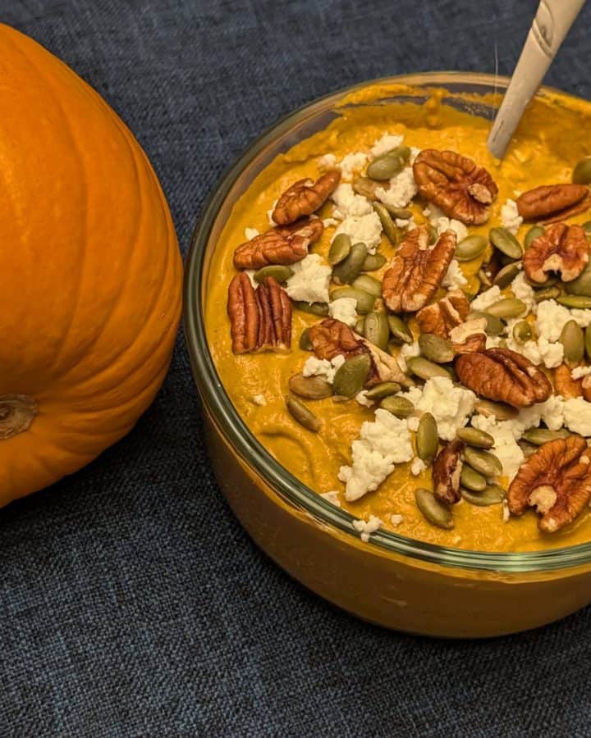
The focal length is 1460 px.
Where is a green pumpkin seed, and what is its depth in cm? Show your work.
Pixel: (427, 437)
Endpoints: (426, 461), (428, 412)
Size in the image = √((428 − 426)² + (461 − 412)²) = 49 px
True size ≈ 1.3 cm
Depth = focal length × true size / size in the image = 1460 × 1.3 / 49 = 38.7 cm
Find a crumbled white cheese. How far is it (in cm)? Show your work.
Pixel: (376, 453)
Endpoints: (345, 498), (400, 418)
Size in the image = √((400 − 345)² + (498 − 418)²) = 97 px
True size ≈ 2.6 cm
Depth = focal length × true size / size in the image = 1460 × 2.6 / 97 = 39.1 cm
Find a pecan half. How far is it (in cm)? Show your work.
Pixel: (503, 377)
Endpoints: (455, 362), (551, 391)
Size in the image = √((551 − 455)² + (391 − 362)²) = 100 px
True size ≈ 2.7 cm
Depth = focal length × true size / size in the image = 1460 × 2.7 / 100 = 39.4 cm
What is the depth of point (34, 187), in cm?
38.6
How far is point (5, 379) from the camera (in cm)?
39.5
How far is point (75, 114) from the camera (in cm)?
40.6
